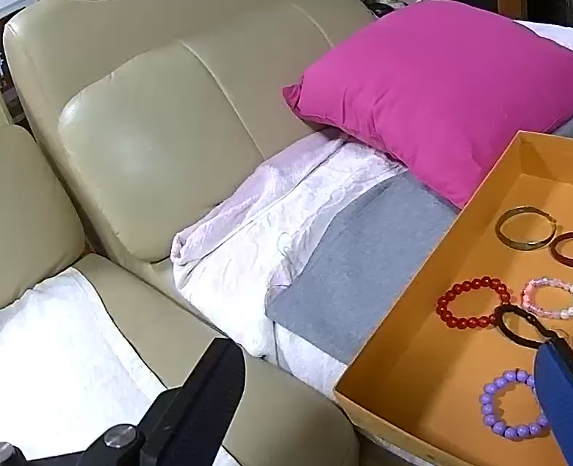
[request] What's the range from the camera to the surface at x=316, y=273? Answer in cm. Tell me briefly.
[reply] The camera is separated from the surface at x=316, y=273 by 47.8 cm.
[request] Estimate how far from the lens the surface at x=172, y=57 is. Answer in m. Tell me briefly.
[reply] From the viewpoint of this photo, the surface at x=172, y=57 is 0.654 m away.
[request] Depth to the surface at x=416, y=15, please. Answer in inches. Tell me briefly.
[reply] The surface at x=416, y=15 lies at roughly 25.2 in from the camera.
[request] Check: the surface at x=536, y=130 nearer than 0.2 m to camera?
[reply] No.
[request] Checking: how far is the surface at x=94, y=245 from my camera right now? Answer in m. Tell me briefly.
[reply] The surface at x=94, y=245 appears at a camera distance of 0.764 m.
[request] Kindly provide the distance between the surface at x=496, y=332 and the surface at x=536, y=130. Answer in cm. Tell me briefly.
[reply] From the surface at x=496, y=332 to the surface at x=536, y=130 it is 28.8 cm.
